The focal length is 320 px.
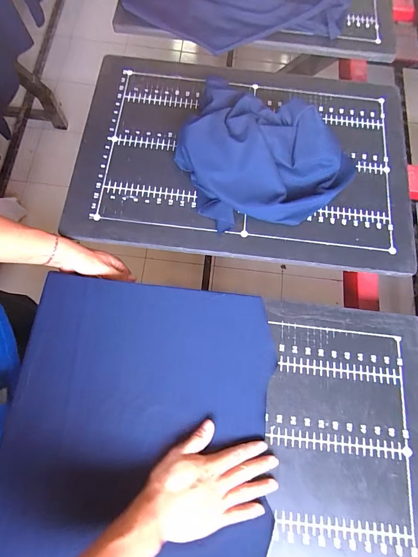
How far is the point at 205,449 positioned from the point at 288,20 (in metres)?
0.81

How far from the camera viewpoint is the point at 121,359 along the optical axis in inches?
18.87

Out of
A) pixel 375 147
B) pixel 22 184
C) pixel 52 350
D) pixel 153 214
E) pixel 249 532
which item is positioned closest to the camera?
pixel 249 532

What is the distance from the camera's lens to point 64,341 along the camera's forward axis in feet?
1.58

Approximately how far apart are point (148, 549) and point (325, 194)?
1.789ft

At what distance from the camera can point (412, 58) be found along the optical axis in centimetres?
82.7

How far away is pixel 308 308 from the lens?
0.51 m

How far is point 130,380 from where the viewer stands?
46.9 cm

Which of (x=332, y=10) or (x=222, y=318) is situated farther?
(x=332, y=10)

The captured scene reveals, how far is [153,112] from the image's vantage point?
0.61 meters

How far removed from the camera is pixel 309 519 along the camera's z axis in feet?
1.40

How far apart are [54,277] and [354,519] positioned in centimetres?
55.0

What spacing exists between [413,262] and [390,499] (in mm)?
355

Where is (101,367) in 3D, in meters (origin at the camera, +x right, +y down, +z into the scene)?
(-0.162, 0.132, 0.475)

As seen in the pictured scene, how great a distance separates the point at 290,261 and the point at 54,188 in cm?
142.0

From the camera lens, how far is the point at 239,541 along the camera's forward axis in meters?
0.41

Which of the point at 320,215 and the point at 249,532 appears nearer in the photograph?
the point at 249,532

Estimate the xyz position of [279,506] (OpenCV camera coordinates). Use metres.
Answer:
(0.093, 0.301, 0.428)

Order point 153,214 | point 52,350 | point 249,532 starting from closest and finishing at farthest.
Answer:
1. point 249,532
2. point 52,350
3. point 153,214

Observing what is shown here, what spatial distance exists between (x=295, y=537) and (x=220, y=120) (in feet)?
1.99

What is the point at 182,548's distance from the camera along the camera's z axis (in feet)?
1.34

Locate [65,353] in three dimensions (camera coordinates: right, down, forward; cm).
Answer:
(-21.6, 11.3, 47.8)

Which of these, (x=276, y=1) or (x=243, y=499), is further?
(x=276, y=1)
